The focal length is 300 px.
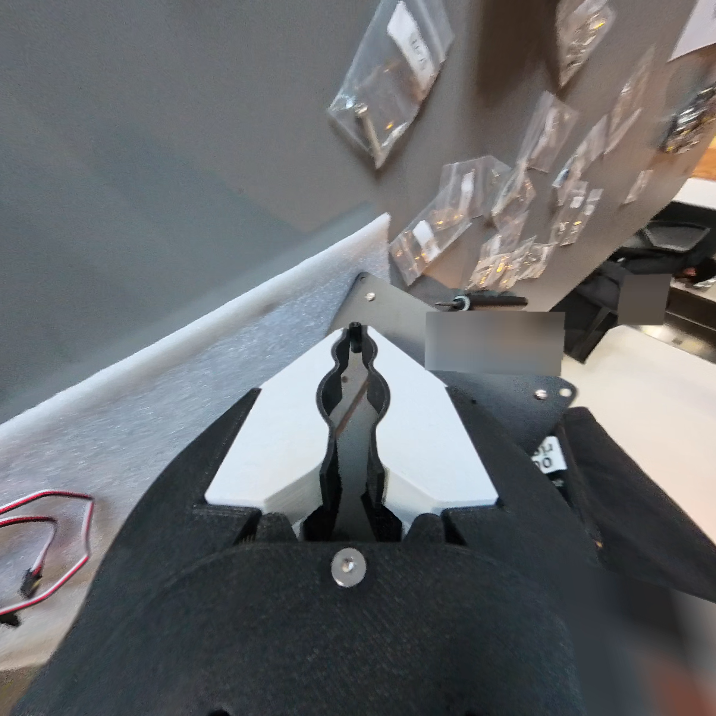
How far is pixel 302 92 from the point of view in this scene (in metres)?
0.11

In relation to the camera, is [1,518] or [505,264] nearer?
[1,518]

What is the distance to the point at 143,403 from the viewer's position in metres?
0.14

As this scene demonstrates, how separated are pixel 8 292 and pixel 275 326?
0.305 feet

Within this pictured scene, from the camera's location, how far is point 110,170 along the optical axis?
0.301 ft

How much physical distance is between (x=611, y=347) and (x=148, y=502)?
3.39 m

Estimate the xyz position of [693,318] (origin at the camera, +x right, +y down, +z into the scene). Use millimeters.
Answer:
(4789, -562, 4288)

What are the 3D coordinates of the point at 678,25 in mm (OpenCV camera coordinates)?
(271, -281, 254)

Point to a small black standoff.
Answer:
(354, 336)

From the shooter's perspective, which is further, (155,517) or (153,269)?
(153,269)

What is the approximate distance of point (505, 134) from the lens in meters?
0.20

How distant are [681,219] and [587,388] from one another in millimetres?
3221

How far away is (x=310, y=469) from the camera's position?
7.0 cm

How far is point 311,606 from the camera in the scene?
46mm

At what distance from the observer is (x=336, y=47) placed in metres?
0.11

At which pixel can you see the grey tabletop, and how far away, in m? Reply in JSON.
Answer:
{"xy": [154, 135], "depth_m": 0.094}

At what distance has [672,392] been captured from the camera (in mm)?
2254

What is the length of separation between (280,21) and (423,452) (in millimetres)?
141

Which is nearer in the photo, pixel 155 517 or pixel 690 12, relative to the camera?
pixel 155 517
